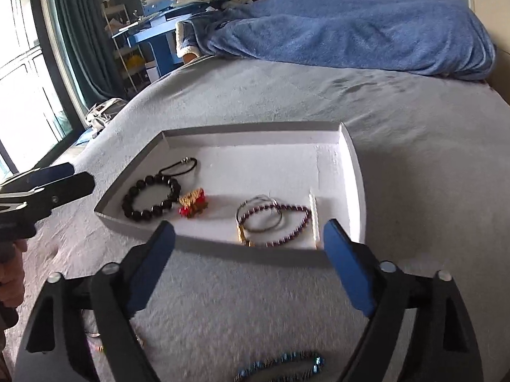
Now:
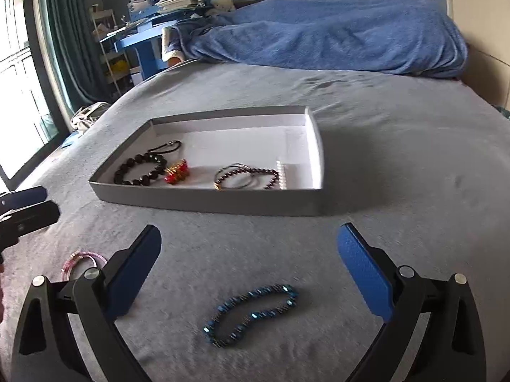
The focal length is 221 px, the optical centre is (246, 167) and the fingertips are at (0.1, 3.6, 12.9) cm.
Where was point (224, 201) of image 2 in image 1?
[247, 246]
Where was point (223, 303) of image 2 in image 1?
[245, 367]
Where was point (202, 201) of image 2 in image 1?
[222, 244]
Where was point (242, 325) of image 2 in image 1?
out of view
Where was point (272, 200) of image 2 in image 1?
[303, 249]
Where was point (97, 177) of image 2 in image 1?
[102, 206]
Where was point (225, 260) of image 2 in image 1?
[248, 318]
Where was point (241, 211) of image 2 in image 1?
[267, 261]
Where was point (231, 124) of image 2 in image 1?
[254, 138]
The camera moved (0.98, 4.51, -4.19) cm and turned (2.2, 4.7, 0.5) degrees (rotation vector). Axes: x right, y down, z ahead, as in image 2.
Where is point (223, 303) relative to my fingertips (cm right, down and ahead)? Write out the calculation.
Match in image 1: (245, 367)
Lens distortion: too large to triangulate
Estimated depth ~ 14.8 cm
Right of the camera ~ -1.8 cm
Down from the camera ~ 10.7 cm
From the fingertips = (right, down, depth) - fingertips = (-1.8, 10.7, 14.8) - (0.1, 3.6, 12.9) = (-1.9, 7.1, 1.9) cm
Between the fingers? no
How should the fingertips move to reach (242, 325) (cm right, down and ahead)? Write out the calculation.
Match in image 1: out of view, so can't triangulate
Estimated depth ~ 13.0 cm
Right of the camera ~ -0.3 cm
Down from the camera ~ 11.6 cm
From the fingertips = (right, down, depth) - fingertips = (-0.3, 11.6, 13.0) - (0.1, 3.6, 12.9) = (-0.4, 8.0, 0.1) cm
Between the fingers? no
